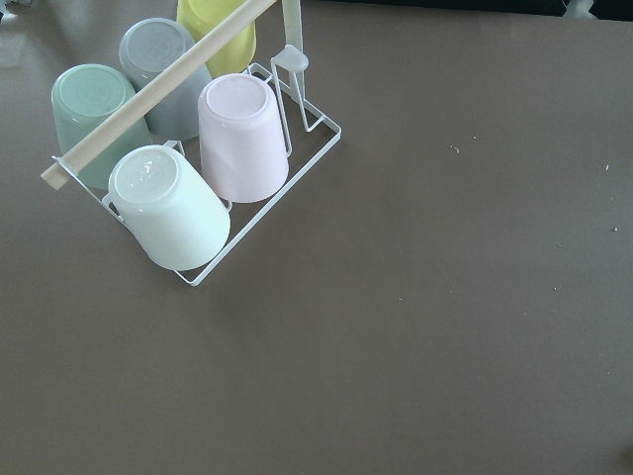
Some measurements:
The distance of the surface at column 488, row 79 from the surface at column 476, row 98 is about 3.0 cm.
The camera's distance to the surface at column 445, row 98 is greater than its distance to the surface at column 151, row 450 by 11.5 cm.
Between the surface at column 551, row 316 and the surface at column 589, row 95, the one that lies farther from the camera is the surface at column 589, row 95.
The range from the camera to the surface at column 607, row 408 is 42.6 cm.
